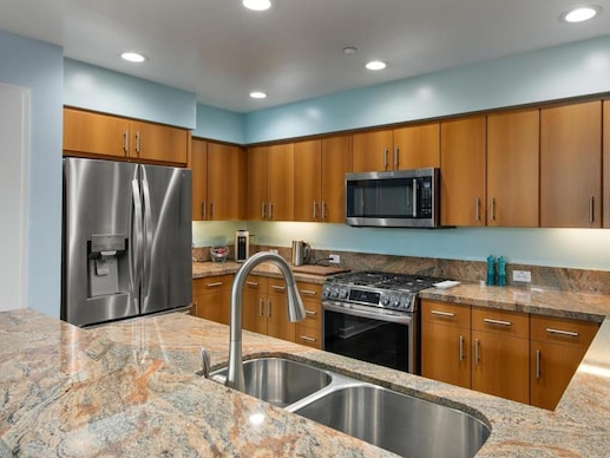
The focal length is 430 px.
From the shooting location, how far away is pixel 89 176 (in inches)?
117

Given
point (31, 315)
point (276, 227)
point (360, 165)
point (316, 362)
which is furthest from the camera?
point (276, 227)

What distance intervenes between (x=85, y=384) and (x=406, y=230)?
3.02m

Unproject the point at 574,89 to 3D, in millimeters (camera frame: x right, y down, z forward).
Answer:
(1655, -860, 2555)

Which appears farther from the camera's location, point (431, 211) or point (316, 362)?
point (431, 211)

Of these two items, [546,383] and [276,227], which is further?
[276,227]

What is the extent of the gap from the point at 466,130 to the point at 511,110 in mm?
324

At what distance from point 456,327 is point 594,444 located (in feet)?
6.48

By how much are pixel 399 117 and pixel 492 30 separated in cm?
104

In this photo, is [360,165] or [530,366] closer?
[530,366]

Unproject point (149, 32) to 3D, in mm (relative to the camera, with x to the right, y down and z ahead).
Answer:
(-907, -1149, 2539)

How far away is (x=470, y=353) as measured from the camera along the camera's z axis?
270 cm

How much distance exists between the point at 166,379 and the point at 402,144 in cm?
278

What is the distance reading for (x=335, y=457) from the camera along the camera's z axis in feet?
2.37

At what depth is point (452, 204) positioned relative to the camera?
313 centimetres

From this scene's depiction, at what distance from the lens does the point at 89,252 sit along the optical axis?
9.79ft

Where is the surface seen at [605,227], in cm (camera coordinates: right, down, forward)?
(181, -1, 250)

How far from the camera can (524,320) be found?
8.17ft

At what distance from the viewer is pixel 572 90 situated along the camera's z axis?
256cm

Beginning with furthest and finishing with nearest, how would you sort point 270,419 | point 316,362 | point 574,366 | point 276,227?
point 276,227, point 574,366, point 316,362, point 270,419

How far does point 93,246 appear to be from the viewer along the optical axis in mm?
2993

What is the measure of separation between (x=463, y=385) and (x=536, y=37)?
86.4 inches

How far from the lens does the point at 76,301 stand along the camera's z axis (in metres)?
2.94
